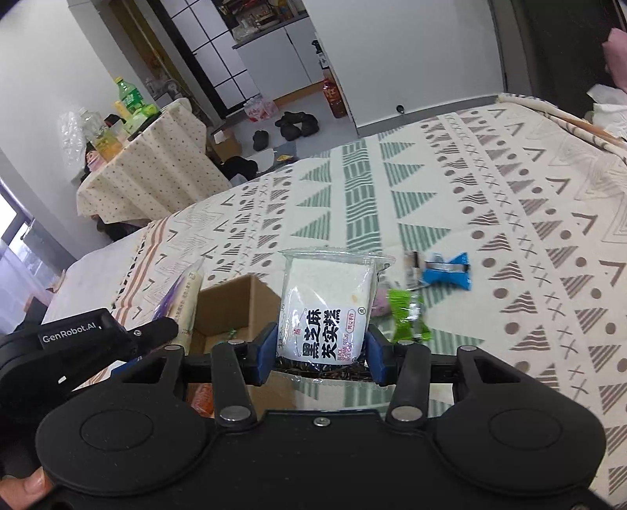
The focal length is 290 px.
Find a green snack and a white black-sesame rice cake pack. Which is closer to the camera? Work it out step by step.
Green snack: pixel (408, 318), depth ≈ 28.2 cm
White black-sesame rice cake pack: pixel (327, 310), depth ≈ 12.0 cm
Comparison: 12.0 < 28.2
Closer to the camera: white black-sesame rice cake pack
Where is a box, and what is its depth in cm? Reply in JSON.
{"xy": [235, 310], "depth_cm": 35.7}
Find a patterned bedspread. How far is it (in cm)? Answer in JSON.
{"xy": [510, 220], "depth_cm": 33.1}
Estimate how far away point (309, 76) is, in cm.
227.1
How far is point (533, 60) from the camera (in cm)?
39.6
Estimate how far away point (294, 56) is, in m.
2.118
